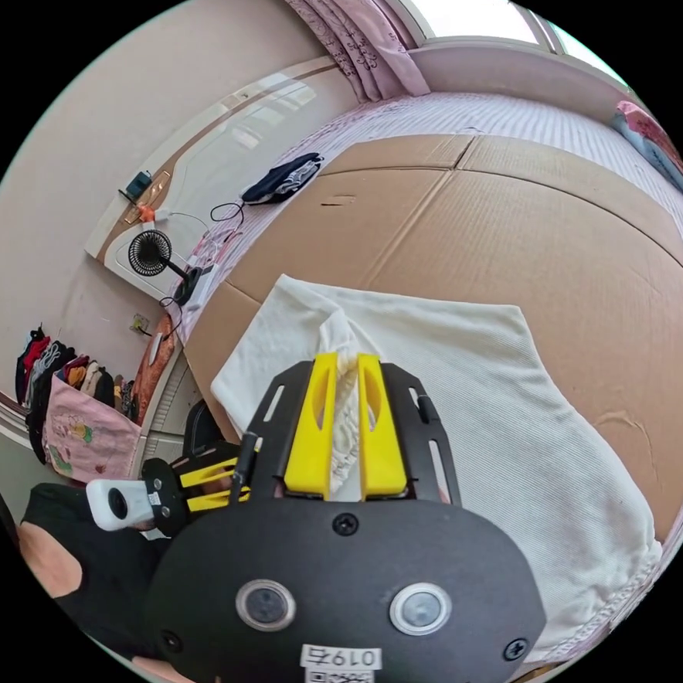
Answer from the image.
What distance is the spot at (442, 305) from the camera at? 0.354 metres
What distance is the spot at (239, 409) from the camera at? 0.473 metres
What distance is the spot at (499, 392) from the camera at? 0.259 metres
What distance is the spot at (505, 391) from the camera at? 0.255 metres
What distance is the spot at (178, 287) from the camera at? 1.116 metres
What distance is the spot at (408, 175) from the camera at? 0.611 metres
